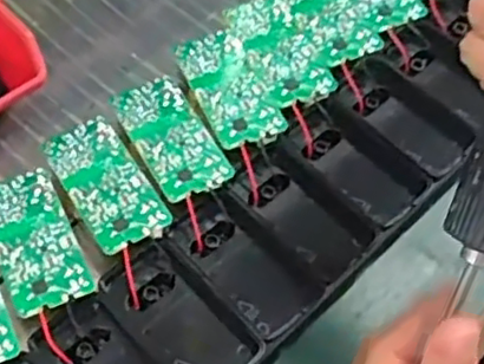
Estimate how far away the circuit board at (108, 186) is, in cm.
39.2
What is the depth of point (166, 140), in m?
0.405
